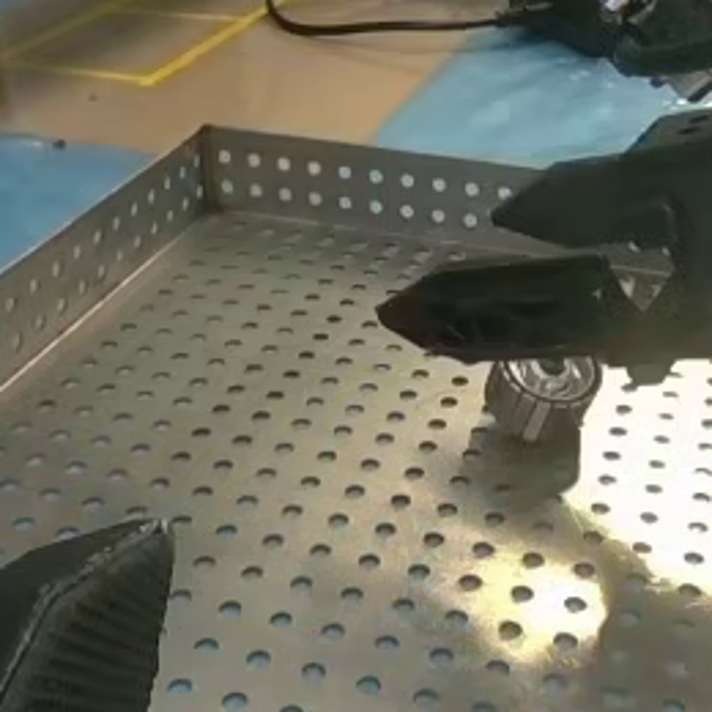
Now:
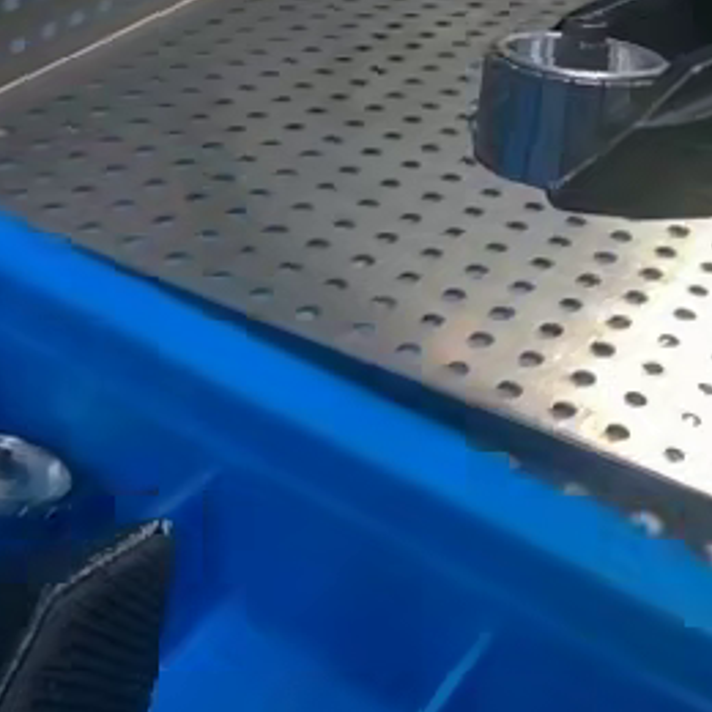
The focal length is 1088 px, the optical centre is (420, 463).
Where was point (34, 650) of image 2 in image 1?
on the gripper
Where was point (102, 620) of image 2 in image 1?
on the gripper
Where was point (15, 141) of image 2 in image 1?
out of view
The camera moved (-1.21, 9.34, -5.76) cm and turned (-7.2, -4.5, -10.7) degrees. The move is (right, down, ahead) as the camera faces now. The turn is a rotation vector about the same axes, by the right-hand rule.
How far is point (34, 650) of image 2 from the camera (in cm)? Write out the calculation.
Same point in image 1: it moves with the camera, so can't triangulate
Depth by eye ≈ 7.4 cm
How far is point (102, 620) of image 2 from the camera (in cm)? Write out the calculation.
Same point in image 1: it moves with the camera, so can't triangulate
Depth by eye ≈ 8.6 cm
